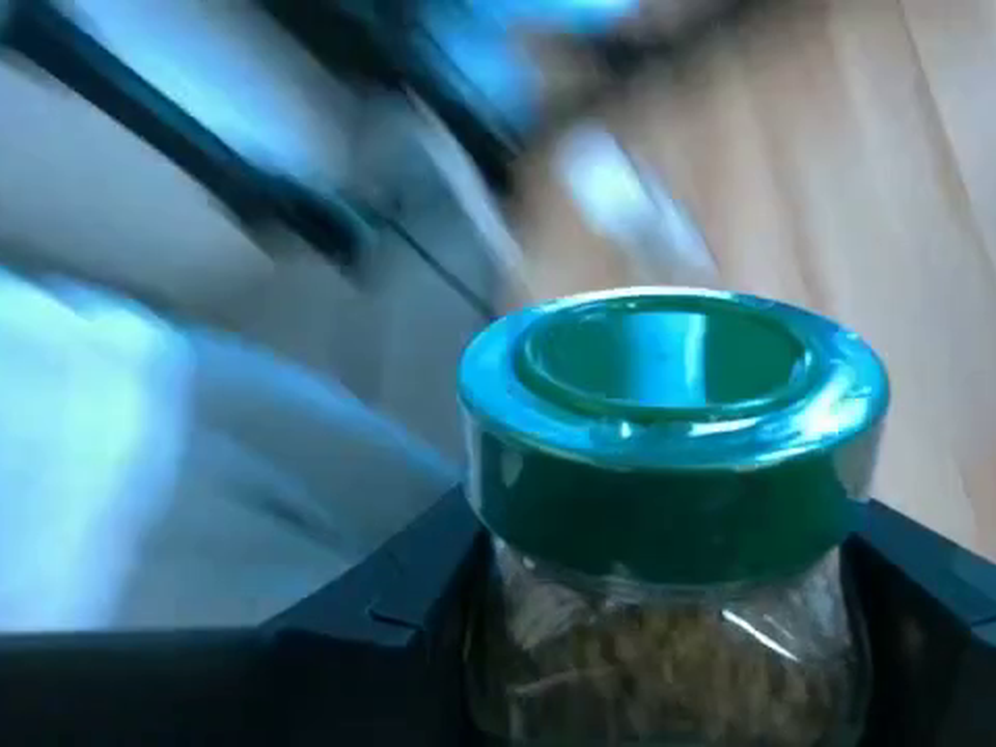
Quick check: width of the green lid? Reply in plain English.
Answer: Best guess: 4.1cm.
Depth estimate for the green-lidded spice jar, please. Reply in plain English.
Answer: The green-lidded spice jar sits about 6.5cm away.
